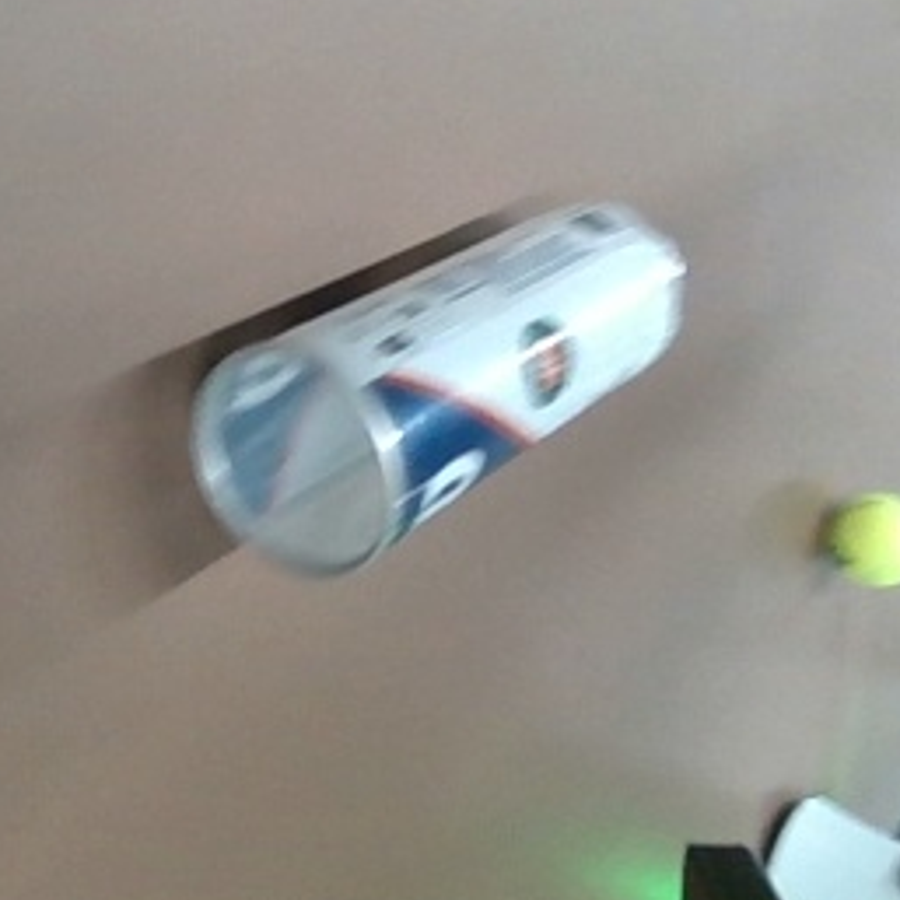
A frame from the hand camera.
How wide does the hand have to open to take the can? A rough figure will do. Approximately 68 millimeters
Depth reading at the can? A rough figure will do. Approximately 417 millimeters
